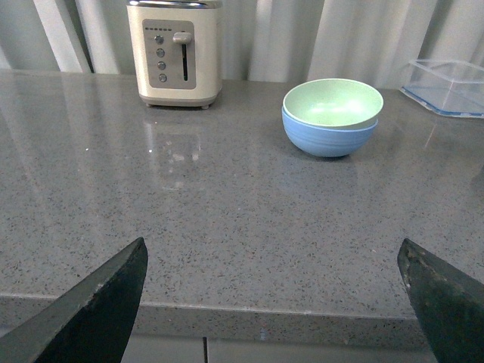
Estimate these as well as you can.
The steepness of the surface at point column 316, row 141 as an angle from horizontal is 67 deg.
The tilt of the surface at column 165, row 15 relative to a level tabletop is 85 deg.
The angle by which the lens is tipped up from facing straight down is 58 deg.
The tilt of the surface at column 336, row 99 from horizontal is 86 deg.
